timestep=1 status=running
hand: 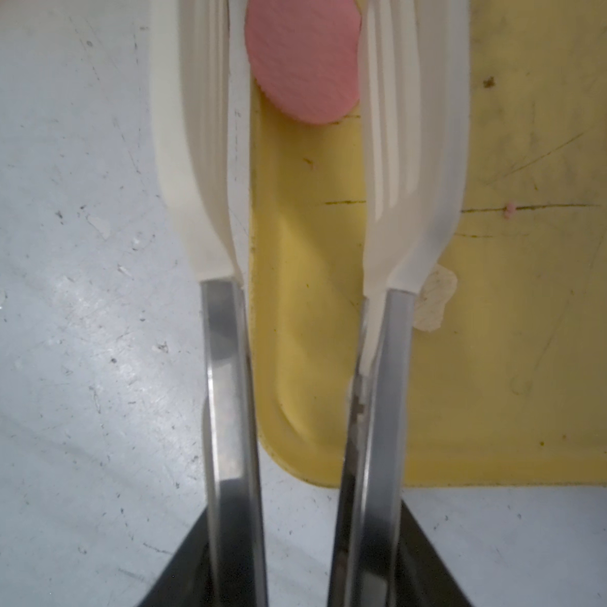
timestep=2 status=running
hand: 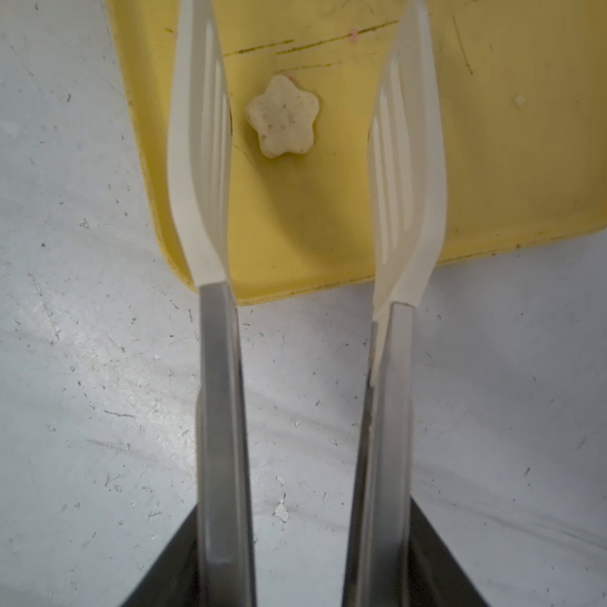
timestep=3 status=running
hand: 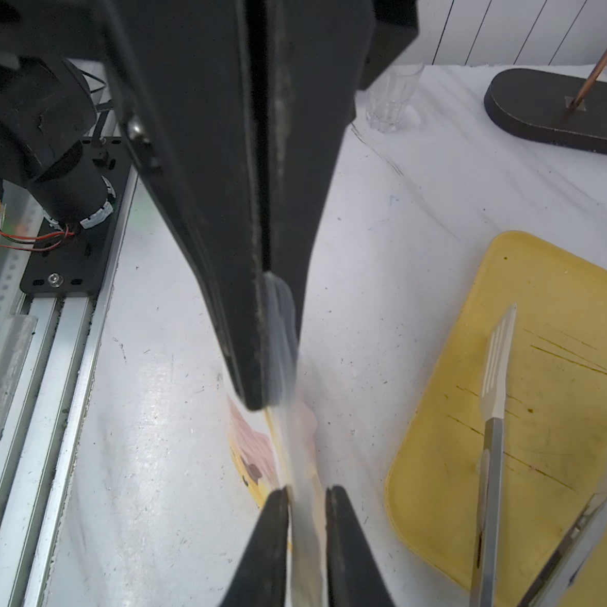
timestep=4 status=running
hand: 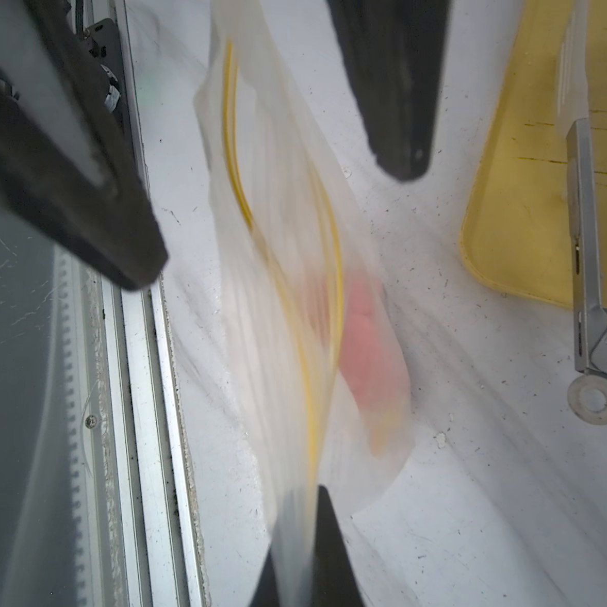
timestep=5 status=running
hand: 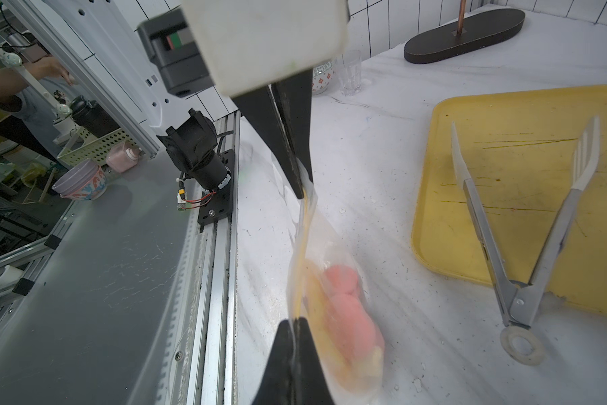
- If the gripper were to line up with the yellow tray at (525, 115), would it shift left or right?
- right
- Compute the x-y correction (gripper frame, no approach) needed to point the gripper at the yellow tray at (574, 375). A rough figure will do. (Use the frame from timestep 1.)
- 109 millimetres to the right, then 2 millimetres up
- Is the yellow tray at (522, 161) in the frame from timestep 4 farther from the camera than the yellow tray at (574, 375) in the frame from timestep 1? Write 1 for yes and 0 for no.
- 1
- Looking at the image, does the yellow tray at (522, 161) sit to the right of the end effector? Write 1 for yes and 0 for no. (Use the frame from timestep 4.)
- 1
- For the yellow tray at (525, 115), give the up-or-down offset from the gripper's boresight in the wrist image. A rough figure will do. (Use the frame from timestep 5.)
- 47 millimetres up
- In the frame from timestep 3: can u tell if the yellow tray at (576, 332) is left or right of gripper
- right
